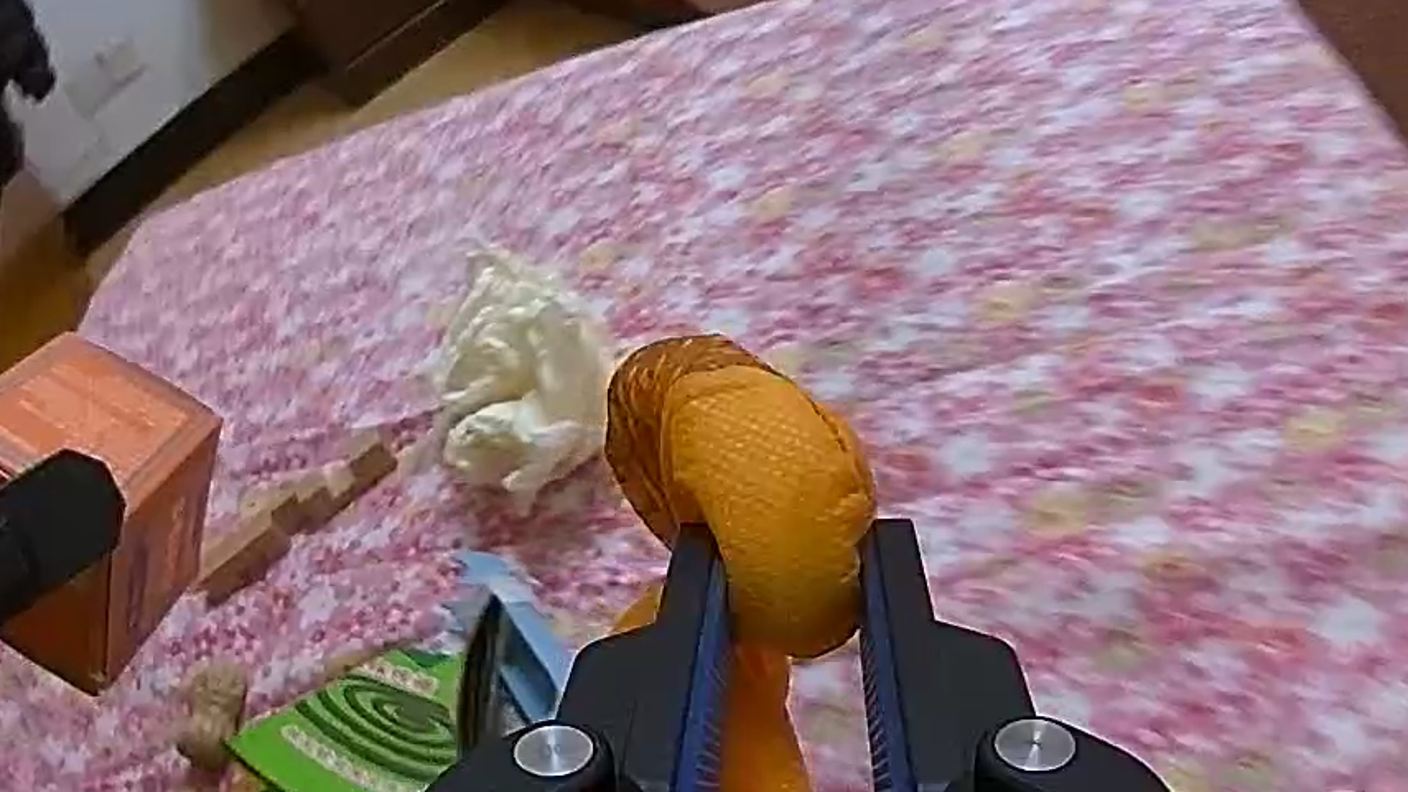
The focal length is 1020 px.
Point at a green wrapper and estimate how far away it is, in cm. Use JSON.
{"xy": [356, 736], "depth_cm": 18.3}
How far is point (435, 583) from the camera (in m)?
0.25
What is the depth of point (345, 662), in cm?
23.6
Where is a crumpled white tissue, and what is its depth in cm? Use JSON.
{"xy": [521, 374], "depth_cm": 24.6}
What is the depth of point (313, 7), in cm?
170.1
